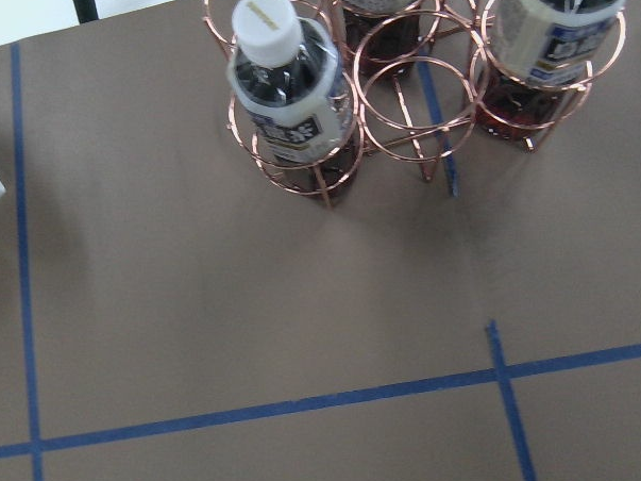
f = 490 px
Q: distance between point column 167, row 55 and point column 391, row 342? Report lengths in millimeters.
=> 345 millimeters
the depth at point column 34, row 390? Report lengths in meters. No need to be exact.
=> 0.44 meters
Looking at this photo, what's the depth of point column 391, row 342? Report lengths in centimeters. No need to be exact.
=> 40 centimeters
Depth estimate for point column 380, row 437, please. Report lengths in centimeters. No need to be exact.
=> 39 centimeters
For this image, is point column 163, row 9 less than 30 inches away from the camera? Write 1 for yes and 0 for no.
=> 1
